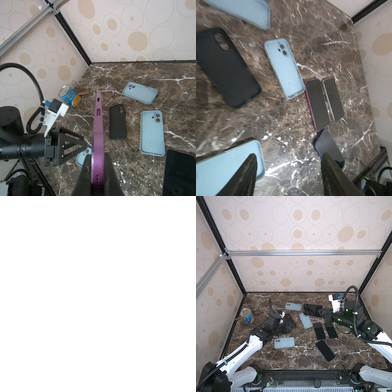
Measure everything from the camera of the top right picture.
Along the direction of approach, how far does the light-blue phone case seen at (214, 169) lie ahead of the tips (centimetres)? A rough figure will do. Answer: Approximately 6 cm.
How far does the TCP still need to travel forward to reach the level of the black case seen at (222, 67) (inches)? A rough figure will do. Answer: Looks like 6 in.
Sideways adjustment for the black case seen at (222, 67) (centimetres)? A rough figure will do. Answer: I'd say 13 cm left.
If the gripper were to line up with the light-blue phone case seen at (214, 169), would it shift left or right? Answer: left
